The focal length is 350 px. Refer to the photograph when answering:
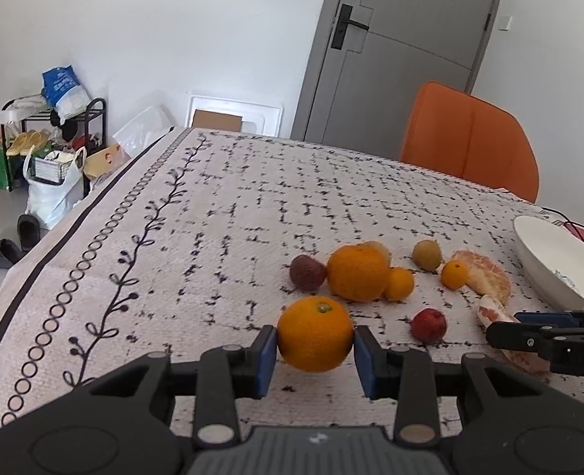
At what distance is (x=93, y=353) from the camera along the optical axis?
154mm

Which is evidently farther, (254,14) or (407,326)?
(254,14)

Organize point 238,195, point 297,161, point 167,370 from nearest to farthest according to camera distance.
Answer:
point 167,370, point 238,195, point 297,161

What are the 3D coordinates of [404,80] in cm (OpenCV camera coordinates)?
(55.9, -80.5, 155.5)

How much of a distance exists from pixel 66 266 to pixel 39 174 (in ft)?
4.955

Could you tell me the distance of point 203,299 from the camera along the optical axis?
20.5 centimetres

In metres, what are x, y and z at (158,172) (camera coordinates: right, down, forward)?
(-0.141, -0.069, 0.340)

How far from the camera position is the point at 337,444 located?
55 millimetres

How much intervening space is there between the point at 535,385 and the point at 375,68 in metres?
1.738

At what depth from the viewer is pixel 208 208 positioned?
29.8 centimetres

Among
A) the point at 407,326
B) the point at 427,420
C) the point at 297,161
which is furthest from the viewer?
the point at 297,161

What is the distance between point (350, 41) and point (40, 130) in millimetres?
1639

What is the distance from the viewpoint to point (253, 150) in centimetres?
44.3

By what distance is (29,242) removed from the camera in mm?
1234

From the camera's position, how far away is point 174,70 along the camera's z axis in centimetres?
149.3

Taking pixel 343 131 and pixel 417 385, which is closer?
pixel 417 385

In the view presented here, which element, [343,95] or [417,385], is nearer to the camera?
[417,385]

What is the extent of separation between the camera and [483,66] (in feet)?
4.789

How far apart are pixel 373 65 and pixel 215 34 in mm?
779

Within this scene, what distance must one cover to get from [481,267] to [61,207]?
1614 mm

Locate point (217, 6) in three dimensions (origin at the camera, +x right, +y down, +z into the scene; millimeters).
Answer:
(-371, -1093, 1339)

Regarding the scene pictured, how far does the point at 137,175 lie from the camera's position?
324 mm

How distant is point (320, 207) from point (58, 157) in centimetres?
147.4
